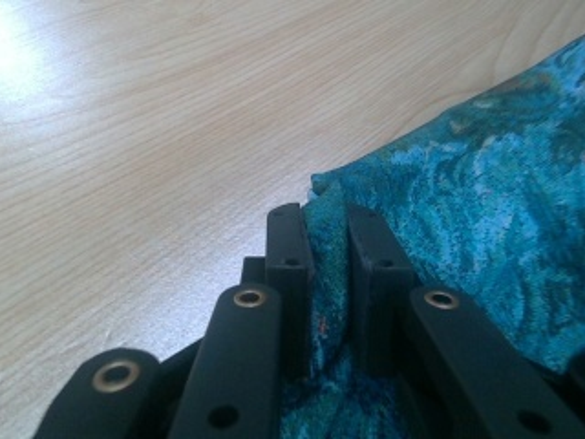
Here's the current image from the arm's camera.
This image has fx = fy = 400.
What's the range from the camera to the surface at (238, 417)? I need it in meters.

0.049 m from the camera.

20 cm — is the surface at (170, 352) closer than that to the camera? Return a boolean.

true

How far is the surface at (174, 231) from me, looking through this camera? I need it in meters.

That's 0.121 m.

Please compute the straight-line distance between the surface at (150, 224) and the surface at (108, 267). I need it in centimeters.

My estimate is 1.8 cm.

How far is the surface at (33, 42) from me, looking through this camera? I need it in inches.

The surface at (33, 42) sits about 6.3 in away.

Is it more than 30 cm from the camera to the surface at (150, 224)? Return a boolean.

false

